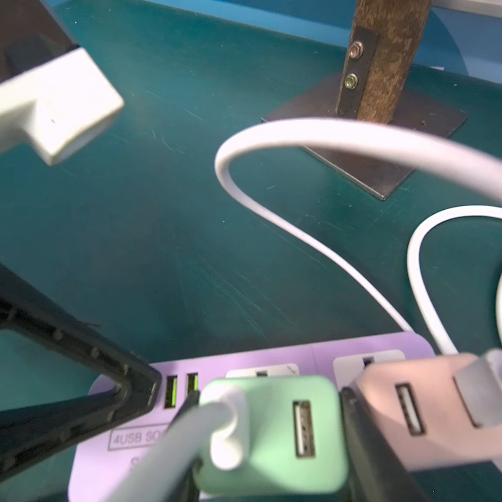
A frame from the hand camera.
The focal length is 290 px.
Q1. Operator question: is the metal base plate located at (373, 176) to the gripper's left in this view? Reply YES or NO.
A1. NO

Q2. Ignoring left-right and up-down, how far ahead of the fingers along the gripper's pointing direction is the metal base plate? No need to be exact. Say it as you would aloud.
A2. Seven inches

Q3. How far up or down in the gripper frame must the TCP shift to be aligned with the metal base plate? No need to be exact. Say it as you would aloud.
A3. One inch up

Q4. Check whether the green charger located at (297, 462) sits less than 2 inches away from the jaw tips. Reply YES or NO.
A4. YES

